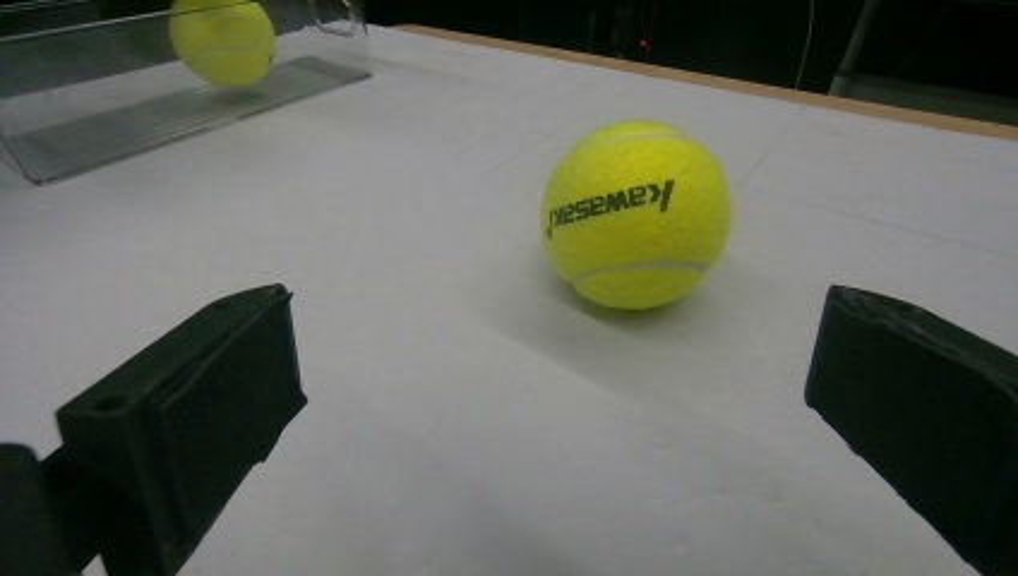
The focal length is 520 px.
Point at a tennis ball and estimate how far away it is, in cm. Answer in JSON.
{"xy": [637, 200], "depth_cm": 15.8}
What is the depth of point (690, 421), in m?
0.158
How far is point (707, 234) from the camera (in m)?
0.164
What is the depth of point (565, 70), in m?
0.442
